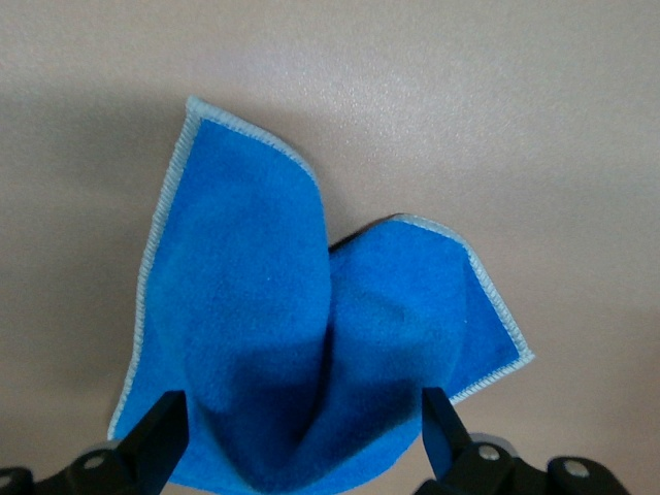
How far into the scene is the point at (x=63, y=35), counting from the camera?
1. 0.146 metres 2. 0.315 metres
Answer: 1. 0.146 metres
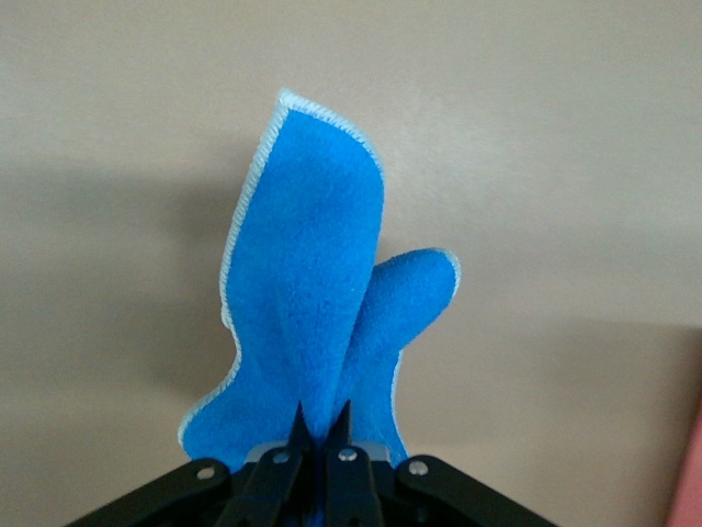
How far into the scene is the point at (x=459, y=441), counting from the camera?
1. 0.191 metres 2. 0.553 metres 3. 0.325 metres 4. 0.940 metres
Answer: 3. 0.325 metres
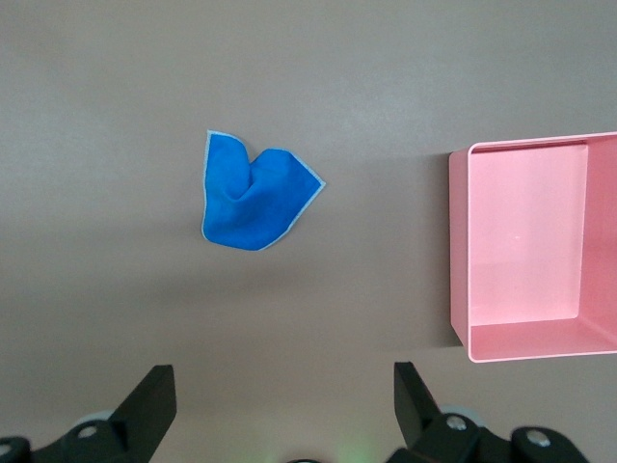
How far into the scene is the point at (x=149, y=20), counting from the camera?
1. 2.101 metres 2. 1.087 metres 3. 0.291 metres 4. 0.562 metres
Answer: 4. 0.562 metres
